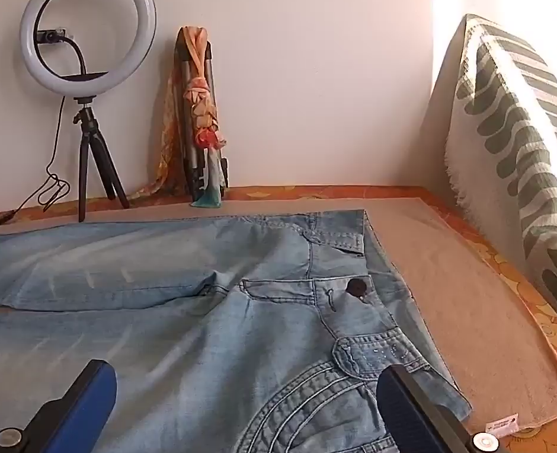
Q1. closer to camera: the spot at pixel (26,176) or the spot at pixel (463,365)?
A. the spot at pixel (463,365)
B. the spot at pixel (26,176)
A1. A

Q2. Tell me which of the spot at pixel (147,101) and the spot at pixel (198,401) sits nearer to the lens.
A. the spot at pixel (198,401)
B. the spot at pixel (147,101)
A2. A

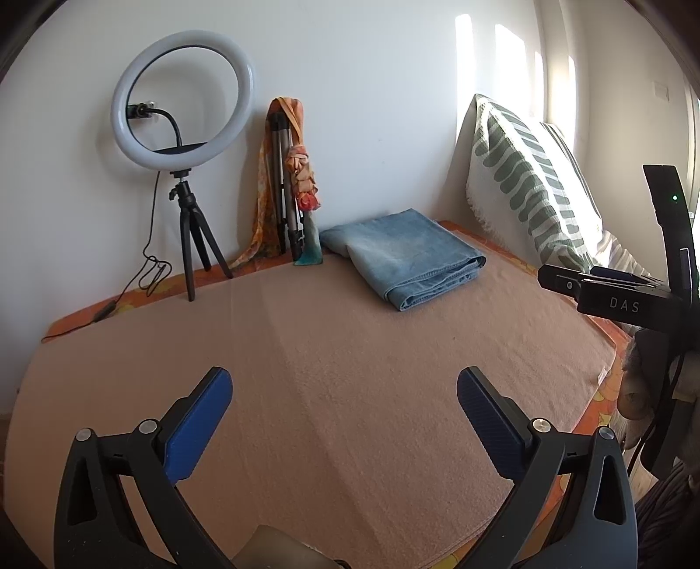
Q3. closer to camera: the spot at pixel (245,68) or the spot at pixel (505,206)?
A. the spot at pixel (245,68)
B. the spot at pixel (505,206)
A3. A

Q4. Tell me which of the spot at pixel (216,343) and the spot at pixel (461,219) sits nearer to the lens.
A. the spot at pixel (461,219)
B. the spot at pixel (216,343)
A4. B

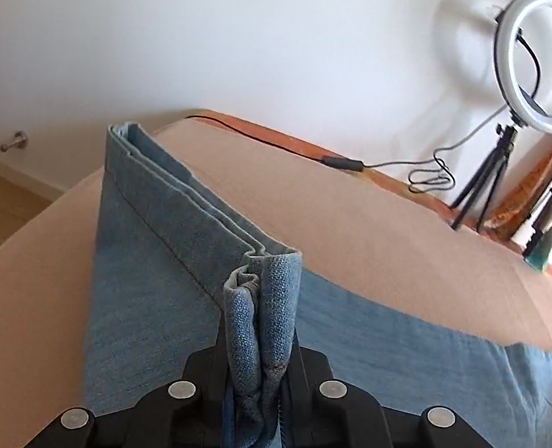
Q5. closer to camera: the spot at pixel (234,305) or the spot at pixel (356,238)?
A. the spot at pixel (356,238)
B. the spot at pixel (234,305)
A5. B

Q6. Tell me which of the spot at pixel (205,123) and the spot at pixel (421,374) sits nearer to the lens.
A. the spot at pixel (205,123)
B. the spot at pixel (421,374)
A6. B

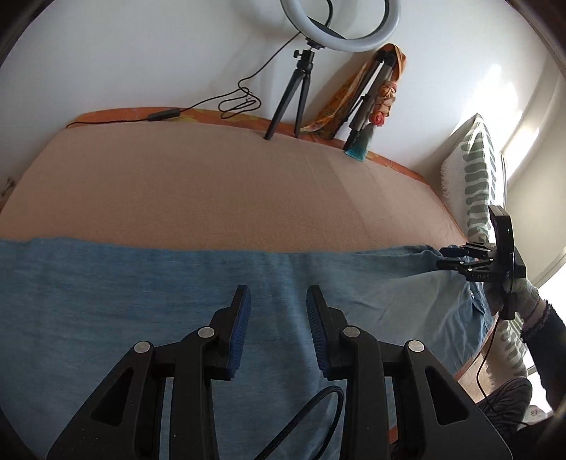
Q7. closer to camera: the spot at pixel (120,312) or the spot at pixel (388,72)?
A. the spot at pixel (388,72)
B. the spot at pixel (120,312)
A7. B

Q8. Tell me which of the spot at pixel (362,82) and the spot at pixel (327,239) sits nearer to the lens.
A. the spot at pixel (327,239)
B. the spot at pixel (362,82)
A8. A

